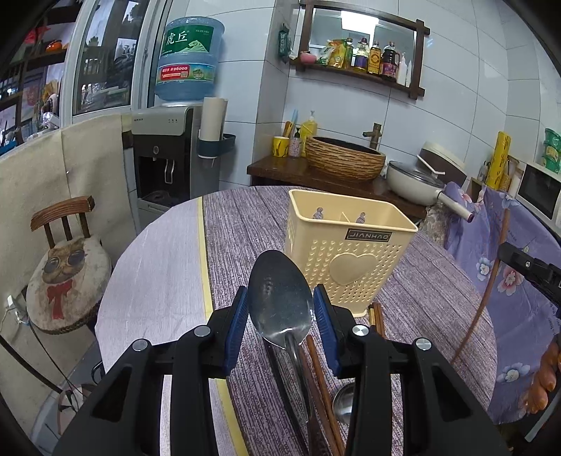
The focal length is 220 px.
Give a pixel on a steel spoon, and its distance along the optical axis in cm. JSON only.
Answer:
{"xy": [279, 298], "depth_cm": 10.9}

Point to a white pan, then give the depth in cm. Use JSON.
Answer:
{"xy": [414, 182], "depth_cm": 71.0}

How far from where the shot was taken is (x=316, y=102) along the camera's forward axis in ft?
3.43

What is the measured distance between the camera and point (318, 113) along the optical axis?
1073 mm

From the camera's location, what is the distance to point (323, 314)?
0.294ft

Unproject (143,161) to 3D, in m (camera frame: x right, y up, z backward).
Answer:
(-0.594, 0.318, -0.748)

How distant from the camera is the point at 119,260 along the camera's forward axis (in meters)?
0.30

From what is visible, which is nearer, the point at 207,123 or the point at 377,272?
the point at 377,272

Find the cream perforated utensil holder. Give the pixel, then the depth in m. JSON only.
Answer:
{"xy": [347, 260], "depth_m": 0.214}

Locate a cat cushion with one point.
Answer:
(67, 267)

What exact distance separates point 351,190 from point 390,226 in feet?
1.92

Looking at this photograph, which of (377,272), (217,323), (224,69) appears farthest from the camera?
(224,69)

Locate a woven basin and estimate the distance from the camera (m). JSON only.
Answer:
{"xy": [345, 160], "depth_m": 0.780}

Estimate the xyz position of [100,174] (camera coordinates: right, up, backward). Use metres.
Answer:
(-0.721, 0.243, -0.605)

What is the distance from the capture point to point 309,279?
0.23m

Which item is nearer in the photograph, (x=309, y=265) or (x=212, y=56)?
(x=309, y=265)

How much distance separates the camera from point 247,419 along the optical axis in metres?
0.15

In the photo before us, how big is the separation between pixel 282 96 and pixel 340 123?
35.7 centimetres

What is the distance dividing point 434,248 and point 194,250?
59.8 cm

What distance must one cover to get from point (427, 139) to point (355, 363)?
4.463 feet

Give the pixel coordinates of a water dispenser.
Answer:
(168, 154)

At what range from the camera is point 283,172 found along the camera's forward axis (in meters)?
0.84

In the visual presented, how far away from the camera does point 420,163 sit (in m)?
0.90
